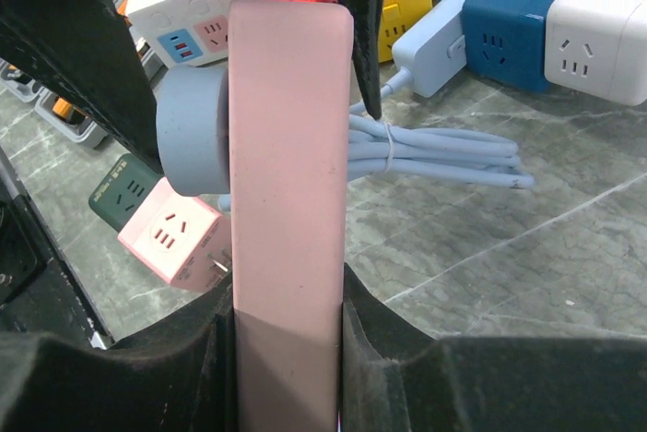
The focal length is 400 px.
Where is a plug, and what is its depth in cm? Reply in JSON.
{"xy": [193, 129], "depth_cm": 9.5}
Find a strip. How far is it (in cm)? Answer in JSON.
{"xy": [288, 175], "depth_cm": 9.1}
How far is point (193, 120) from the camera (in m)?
0.095
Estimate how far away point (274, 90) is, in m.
0.087
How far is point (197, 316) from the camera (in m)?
0.091
